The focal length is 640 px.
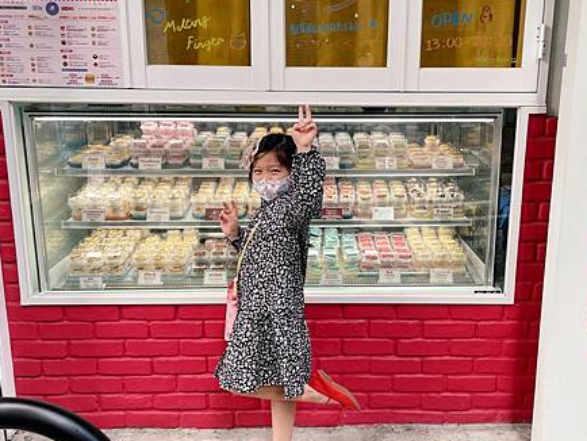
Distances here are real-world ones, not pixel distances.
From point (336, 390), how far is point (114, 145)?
1.70 m

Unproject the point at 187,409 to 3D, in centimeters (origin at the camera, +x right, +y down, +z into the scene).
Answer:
(-58, 103, 362)

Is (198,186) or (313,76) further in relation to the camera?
(198,186)

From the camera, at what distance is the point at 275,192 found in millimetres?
2880

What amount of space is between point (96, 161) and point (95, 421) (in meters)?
1.43

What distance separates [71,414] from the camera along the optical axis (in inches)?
63.9

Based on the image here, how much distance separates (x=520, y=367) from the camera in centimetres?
352

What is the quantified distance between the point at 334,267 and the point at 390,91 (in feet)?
3.32

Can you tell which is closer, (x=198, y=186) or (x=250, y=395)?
(x=250, y=395)

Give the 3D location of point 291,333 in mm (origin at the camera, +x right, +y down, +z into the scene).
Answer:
(-7, 505, 2911)

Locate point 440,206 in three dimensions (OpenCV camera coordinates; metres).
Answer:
(0.82, -0.08, 3.55)

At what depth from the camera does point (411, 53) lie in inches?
122

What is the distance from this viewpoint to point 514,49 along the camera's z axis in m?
3.11

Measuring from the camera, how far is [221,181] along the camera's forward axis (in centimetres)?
372

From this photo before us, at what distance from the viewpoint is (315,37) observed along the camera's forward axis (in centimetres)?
315

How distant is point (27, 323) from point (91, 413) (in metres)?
0.60

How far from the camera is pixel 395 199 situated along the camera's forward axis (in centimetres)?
358

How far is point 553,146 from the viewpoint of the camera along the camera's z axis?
3.18 metres

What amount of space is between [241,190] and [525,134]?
1554 millimetres

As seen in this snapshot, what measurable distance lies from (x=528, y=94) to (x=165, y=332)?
2234mm
